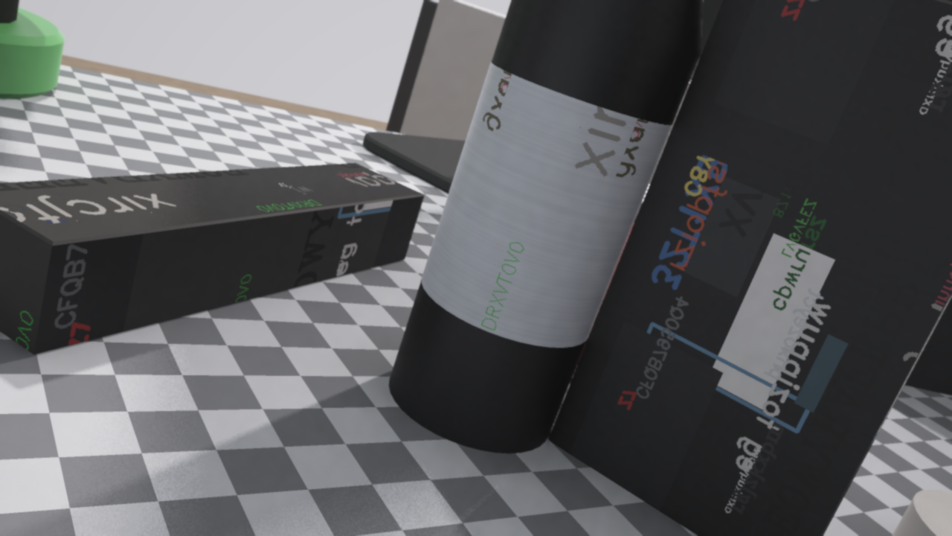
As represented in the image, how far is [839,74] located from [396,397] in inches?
6.61

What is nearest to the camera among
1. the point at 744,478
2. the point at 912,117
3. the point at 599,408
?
the point at 912,117

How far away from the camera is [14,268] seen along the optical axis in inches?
9.41

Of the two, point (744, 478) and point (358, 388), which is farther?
point (358, 388)

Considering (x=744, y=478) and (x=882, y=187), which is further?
(x=744, y=478)

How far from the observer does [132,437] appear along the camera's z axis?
0.221 m

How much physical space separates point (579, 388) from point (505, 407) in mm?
30

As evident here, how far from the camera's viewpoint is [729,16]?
24.5 centimetres

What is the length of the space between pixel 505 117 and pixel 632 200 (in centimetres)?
4.7

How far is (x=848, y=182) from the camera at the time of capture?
23.1cm

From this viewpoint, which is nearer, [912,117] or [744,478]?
[912,117]

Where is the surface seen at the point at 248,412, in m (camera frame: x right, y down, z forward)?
(-0.068, 0.043, 0.249)

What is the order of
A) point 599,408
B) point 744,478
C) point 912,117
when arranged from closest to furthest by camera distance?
point 912,117 → point 744,478 → point 599,408

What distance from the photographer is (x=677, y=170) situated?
0.258 metres

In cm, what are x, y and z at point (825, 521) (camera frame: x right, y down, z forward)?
(10.1, 7.3, 24.3)

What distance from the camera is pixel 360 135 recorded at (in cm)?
66.7

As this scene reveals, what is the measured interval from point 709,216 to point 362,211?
0.538ft

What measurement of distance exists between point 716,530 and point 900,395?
271 mm

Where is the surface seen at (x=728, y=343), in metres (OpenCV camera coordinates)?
(0.076, 0.023, 0.254)

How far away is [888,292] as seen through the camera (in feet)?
0.750

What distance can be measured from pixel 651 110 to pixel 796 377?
0.088m

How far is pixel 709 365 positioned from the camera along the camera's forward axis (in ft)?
0.846

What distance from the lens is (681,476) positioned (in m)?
0.266
